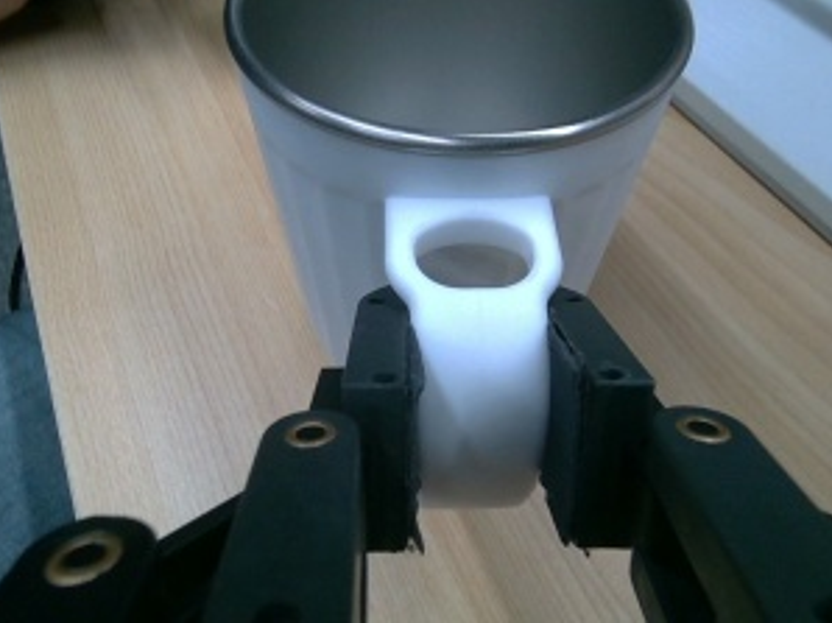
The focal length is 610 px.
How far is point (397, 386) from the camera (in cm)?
6.8
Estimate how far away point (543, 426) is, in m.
0.080
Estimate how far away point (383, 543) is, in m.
0.075
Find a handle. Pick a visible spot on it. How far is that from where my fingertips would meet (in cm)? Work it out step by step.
Where the fingertips would meet: pixel (465, 322), depth ~ 11.2 cm
Handle: pixel (478, 322), depth ~ 7.9 cm
Forward = object depth - fingertip depth = 7.9 - 11.2 = -3.3 cm
Right of the fingertips ~ -0.1 cm
Down from the fingertips ~ -0.2 cm
Straight-line distance = sqrt(forward**2 + right**2 + down**2) = sqrt((-3.3)**2 + (-0.1)**2 + (-0.2)**2) = 3.3 cm
